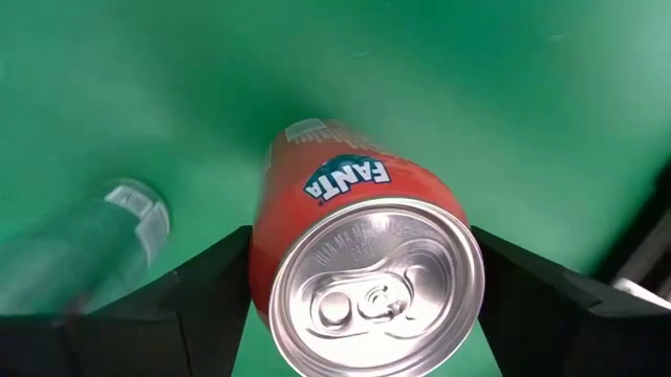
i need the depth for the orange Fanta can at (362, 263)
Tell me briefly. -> Close to 79 mm.
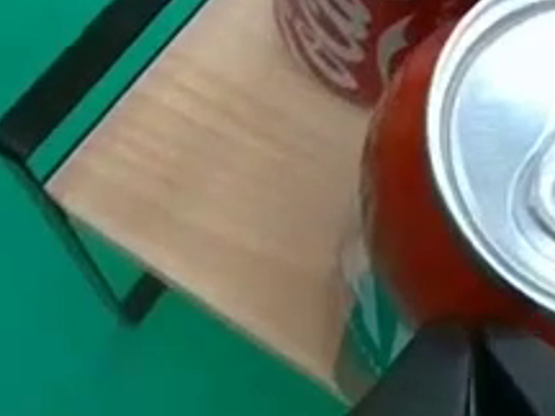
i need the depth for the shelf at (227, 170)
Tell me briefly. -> Close to 234 mm.
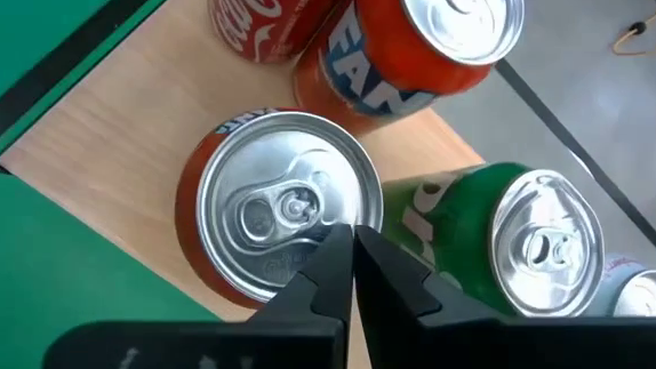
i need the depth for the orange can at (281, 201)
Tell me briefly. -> Close to 108 mm.
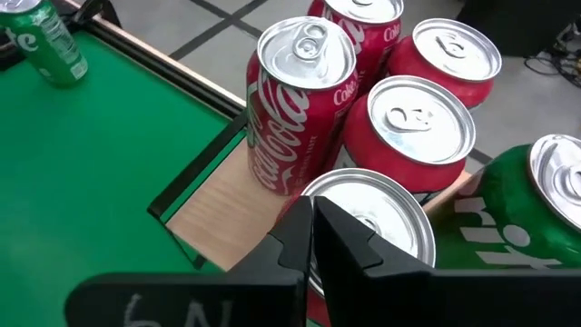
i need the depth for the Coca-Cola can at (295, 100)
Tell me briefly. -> Close to 147 mm.
